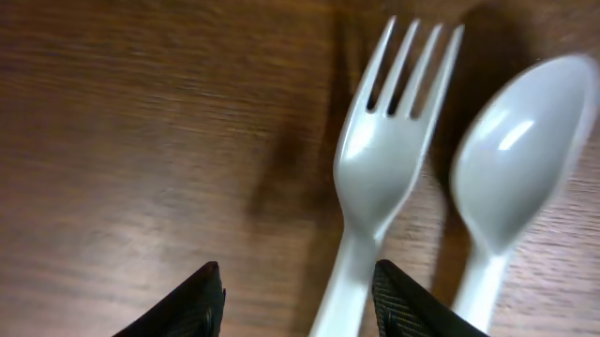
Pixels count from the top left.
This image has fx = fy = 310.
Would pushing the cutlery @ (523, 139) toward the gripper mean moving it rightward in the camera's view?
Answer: no
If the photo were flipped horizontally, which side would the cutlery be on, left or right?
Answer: left
